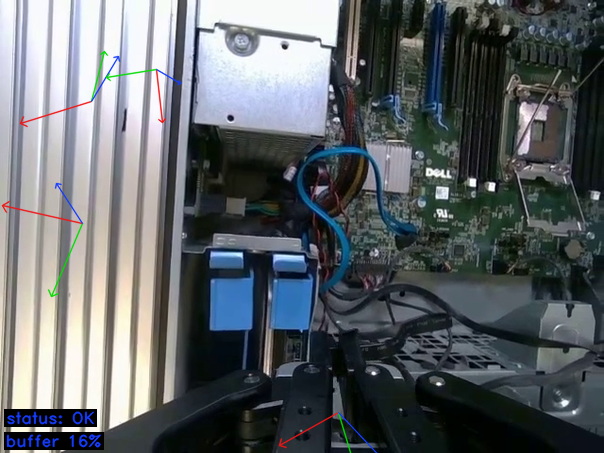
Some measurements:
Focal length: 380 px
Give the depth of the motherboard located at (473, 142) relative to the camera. 0.347 m
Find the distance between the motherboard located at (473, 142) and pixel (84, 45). 0.348 m
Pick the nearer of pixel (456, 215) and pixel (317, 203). pixel (317, 203)
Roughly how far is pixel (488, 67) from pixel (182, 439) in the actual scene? 0.386 m
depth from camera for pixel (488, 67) 0.346 m
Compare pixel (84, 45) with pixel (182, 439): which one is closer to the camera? pixel (182, 439)
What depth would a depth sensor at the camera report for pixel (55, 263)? 0.306 m
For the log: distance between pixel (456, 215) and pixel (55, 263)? 0.355 m
